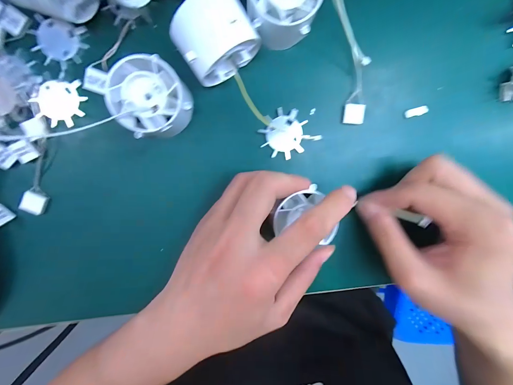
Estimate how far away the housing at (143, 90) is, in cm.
17.1
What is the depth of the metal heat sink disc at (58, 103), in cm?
18.2
